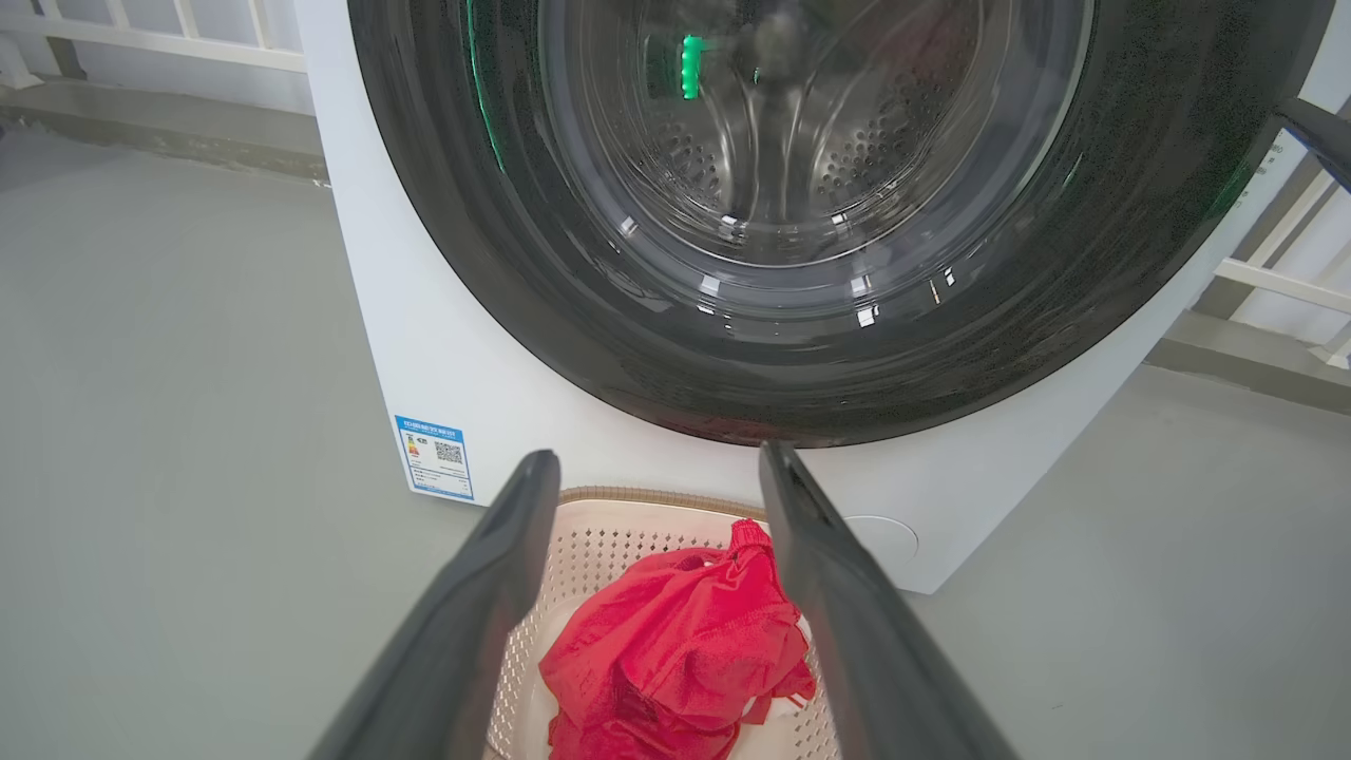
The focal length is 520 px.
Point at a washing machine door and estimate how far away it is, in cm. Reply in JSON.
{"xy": [591, 265], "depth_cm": 33.4}
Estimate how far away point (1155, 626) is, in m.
0.549
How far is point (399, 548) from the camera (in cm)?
49.7
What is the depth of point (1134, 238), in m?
0.262
